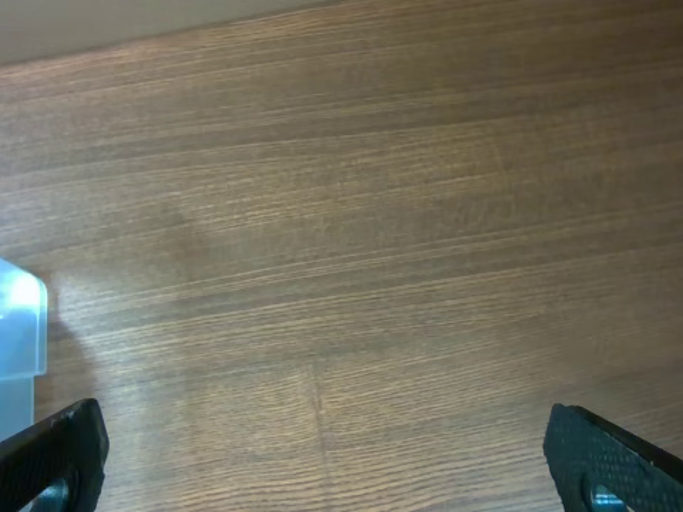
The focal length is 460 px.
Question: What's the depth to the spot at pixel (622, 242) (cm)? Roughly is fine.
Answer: That's 34 cm.

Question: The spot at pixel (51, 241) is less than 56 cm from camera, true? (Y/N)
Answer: Y.

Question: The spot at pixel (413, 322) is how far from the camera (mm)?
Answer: About 319 mm.

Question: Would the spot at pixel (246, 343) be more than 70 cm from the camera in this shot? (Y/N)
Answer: N.

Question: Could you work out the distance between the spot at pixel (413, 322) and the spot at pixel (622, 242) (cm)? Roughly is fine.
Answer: Looks like 17 cm.

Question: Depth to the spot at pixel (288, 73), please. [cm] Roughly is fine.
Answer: The spot at pixel (288, 73) sits about 37 cm away.

